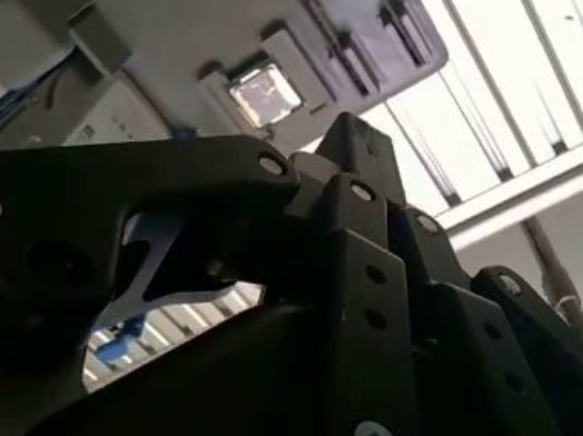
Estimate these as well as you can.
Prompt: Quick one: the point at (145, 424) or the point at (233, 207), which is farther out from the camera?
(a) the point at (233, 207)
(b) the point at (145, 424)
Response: (a) the point at (233, 207)

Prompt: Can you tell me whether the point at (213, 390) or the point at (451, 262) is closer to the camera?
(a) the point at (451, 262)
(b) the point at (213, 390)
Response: (b) the point at (213, 390)

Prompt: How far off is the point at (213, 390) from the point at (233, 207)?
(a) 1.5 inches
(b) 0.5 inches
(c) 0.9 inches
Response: (a) 1.5 inches

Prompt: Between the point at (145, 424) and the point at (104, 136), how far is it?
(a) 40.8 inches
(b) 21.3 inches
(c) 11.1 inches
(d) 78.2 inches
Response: (c) 11.1 inches

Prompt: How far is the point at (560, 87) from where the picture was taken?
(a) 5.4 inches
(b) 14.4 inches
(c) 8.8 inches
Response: (b) 14.4 inches

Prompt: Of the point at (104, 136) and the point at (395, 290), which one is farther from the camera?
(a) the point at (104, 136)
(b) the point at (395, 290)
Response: (a) the point at (104, 136)

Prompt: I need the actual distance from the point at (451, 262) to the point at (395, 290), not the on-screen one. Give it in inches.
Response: 1.2 inches

